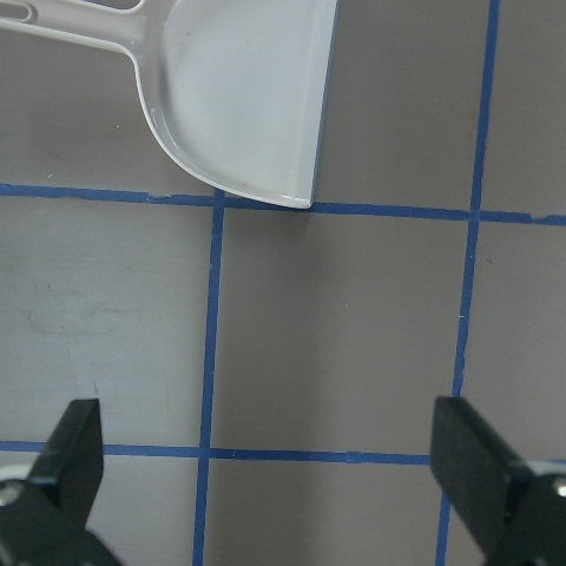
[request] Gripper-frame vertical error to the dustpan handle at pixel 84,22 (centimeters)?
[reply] Move the gripper 17.5 cm up.
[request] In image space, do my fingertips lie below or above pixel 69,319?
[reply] In the image, the fingertips are below pixel 69,319.
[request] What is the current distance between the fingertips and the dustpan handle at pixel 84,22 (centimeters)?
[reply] Estimated at 36.4 cm.
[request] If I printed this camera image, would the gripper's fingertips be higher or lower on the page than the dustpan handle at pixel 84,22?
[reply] In the camera image, the gripper's fingertips appear lower than the dustpan handle at pixel 84,22.
